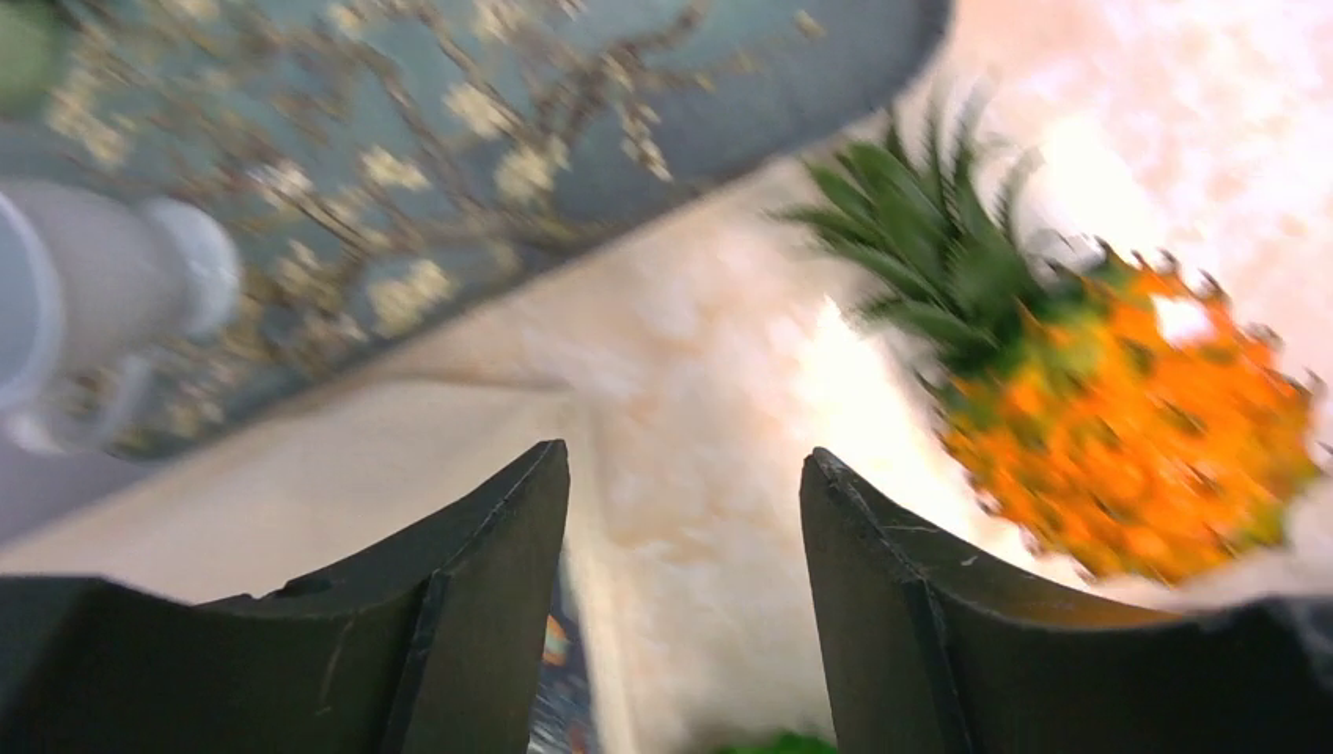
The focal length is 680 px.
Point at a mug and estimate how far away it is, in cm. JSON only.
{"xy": [118, 274], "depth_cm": 25.9}
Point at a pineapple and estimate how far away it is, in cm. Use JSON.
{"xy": [1126, 428], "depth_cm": 19.5}
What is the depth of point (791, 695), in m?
0.33
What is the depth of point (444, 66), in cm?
29.0
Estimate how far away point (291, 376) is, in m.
0.33
